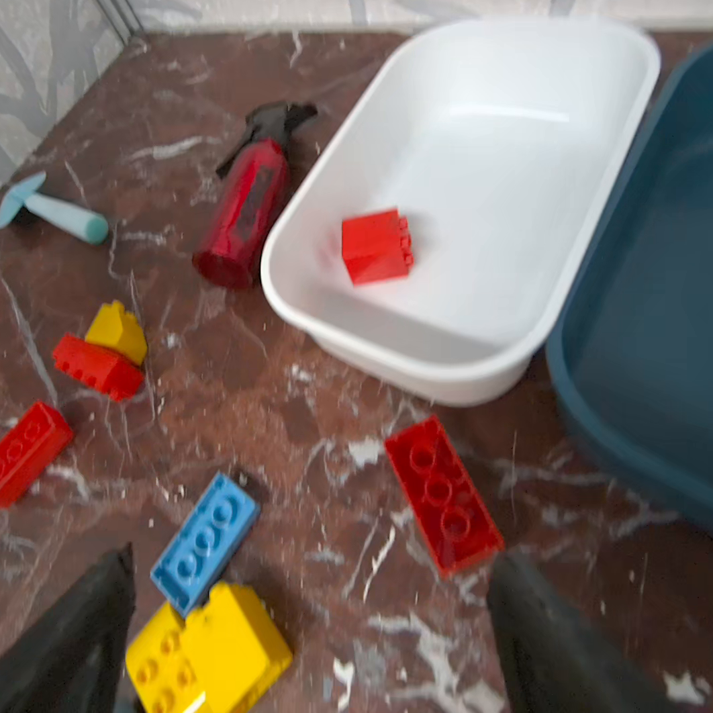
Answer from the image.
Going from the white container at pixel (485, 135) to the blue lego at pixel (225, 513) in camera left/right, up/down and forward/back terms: 183 millimeters left, 236 millimeters down and 78 millimeters back.
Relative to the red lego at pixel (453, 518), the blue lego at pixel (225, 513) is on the left in the image.
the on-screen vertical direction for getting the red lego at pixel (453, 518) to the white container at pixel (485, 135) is up
